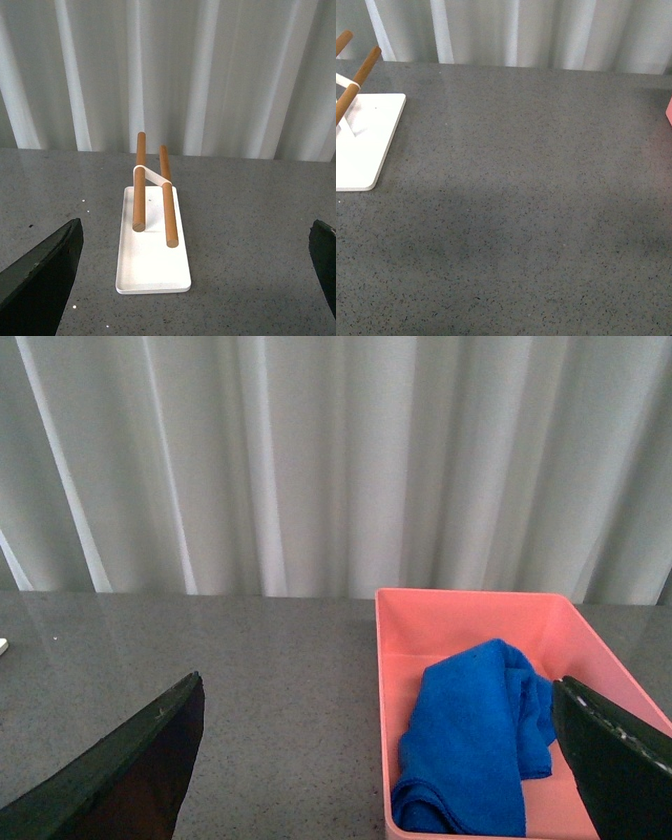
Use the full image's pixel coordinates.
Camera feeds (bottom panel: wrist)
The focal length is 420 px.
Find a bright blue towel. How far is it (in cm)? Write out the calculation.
Location: (472, 740)
Edges: (408, 730), (549, 747)
Apparent size = √((549 - 408)² + (747 - 730)²) = 142 px
True size ≈ 13.8 cm
Distance from the camera = focal length · true size / apparent size = 420 · 13.8 / 142 = 40.8 cm
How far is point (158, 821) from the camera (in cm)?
8.1
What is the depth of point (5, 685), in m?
0.545
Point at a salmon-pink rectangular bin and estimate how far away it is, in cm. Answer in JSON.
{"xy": [472, 614], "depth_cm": 56.1}
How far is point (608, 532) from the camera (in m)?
0.664
